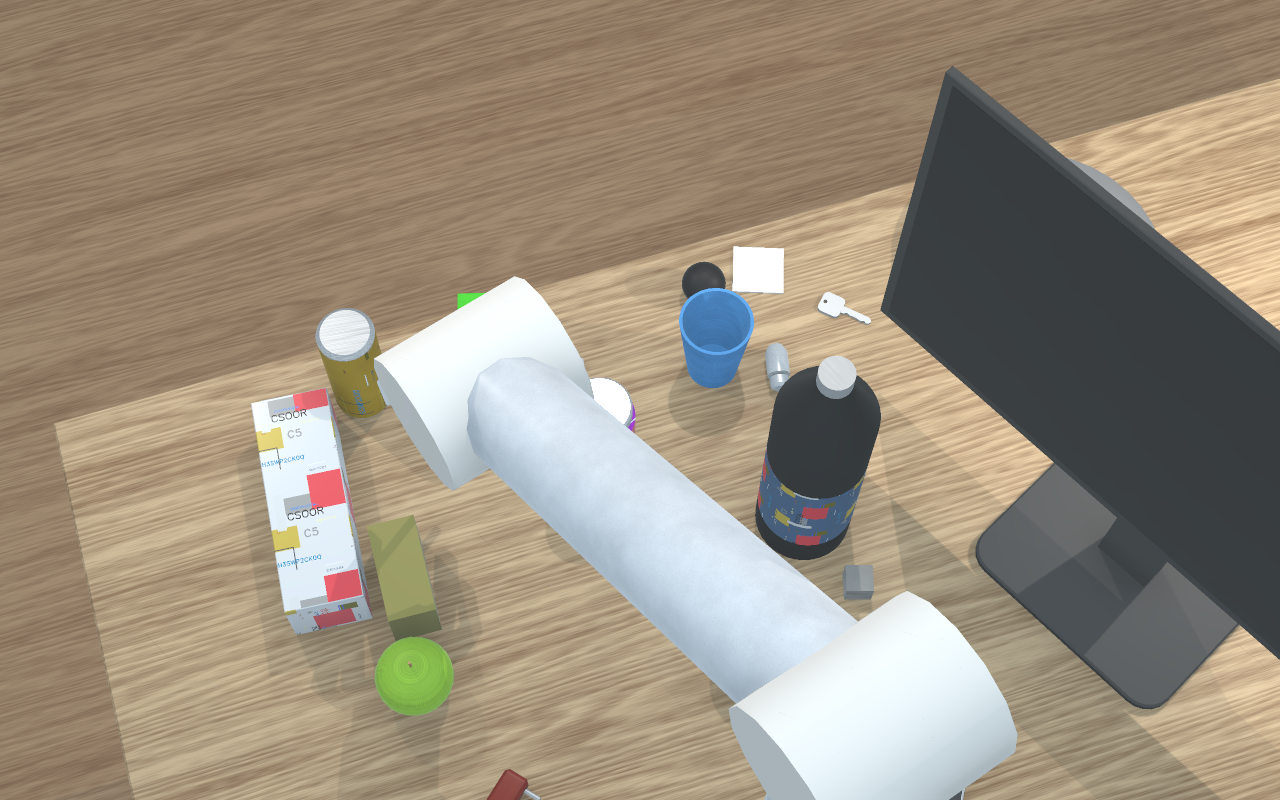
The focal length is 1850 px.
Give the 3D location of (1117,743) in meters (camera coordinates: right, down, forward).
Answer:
(0.423, 0.304, 1.640)

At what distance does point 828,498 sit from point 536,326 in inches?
15.95

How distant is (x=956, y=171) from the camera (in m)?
1.433

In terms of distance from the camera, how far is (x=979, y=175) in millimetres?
1412

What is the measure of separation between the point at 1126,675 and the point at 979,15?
1.373 meters

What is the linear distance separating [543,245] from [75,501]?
0.996 m

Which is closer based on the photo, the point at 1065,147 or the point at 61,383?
the point at 1065,147

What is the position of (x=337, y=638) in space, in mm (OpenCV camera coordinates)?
(-273, 215, 1674)

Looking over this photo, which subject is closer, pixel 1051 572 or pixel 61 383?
pixel 1051 572

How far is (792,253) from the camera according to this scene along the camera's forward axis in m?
1.842

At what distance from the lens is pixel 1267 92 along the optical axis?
192.5 centimetres

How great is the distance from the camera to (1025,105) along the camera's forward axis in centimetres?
269.1

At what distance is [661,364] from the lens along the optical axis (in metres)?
1.790

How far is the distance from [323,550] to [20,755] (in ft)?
2.835

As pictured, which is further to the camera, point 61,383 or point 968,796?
point 61,383

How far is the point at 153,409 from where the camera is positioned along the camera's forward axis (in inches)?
69.54

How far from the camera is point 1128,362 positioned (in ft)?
4.687
